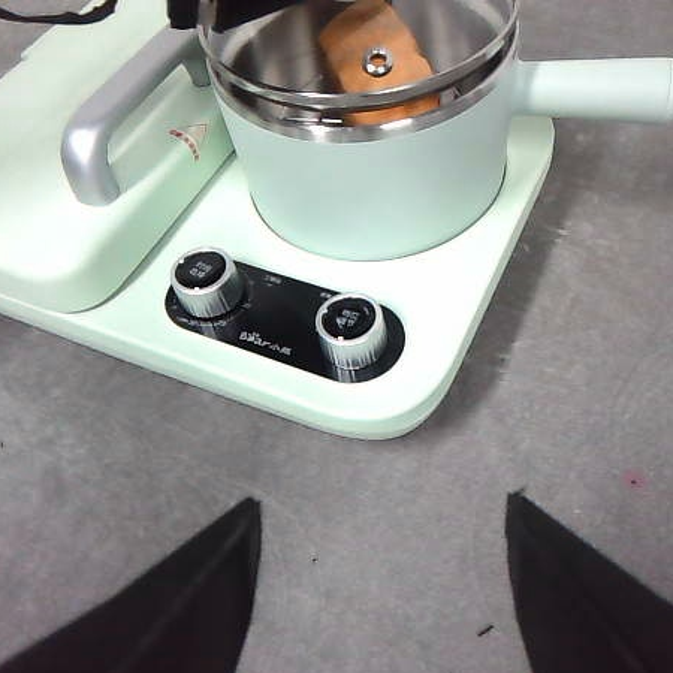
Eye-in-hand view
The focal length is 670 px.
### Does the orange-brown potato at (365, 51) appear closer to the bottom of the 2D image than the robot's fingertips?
No.

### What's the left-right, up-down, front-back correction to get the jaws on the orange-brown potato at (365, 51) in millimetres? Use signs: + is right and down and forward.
[-7, -92, 264]

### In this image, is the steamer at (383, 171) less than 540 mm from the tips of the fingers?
Yes.

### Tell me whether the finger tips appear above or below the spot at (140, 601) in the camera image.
Above.

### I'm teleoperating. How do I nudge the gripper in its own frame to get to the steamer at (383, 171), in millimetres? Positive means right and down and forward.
[1, -39, 220]

